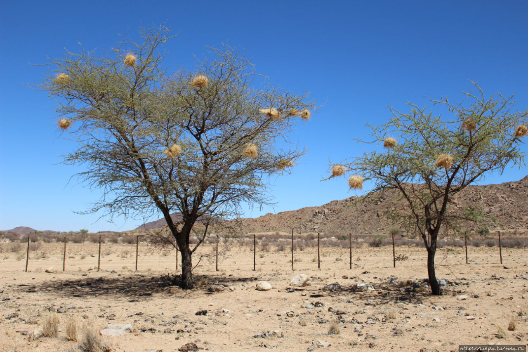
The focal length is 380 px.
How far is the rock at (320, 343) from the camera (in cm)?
755.1
